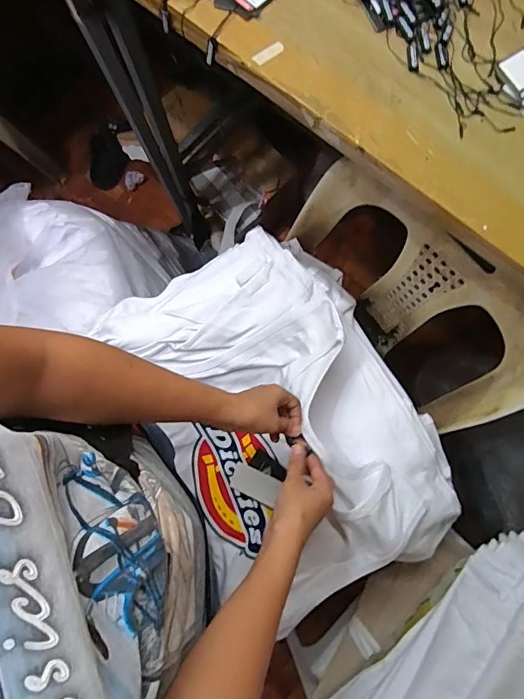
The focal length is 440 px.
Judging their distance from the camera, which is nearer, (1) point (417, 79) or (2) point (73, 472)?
(2) point (73, 472)

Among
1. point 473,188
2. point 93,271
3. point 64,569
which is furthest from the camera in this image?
point 93,271

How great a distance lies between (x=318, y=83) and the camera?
0.422 meters

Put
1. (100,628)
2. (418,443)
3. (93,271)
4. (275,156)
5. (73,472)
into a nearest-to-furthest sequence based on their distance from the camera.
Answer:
(100,628) < (73,472) < (418,443) < (93,271) < (275,156)

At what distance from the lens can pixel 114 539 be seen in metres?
0.297

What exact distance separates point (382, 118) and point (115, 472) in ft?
1.316

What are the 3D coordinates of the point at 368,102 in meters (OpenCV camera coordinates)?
(0.107, -0.248, 0.419)

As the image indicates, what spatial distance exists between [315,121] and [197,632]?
1.590 ft

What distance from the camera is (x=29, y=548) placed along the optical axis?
0.208 meters

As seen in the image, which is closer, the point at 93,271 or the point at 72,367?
the point at 72,367

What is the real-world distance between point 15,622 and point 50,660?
23 millimetres

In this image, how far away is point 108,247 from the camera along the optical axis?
2.692ft

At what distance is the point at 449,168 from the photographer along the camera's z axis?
40.9 cm

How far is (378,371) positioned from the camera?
2.113ft

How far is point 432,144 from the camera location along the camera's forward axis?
1.353ft

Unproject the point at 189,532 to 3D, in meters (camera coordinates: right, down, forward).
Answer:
(-0.064, 0.160, 0.406)

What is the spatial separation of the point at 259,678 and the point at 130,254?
802 mm

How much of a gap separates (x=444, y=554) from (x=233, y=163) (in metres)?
1.001

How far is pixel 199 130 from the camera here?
3.261 ft

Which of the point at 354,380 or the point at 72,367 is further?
the point at 354,380

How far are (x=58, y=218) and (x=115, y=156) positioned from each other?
1.843 ft

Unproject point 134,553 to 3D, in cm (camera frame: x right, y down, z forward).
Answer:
(-8.5, 13.4, 30.8)

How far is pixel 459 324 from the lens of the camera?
1246 mm
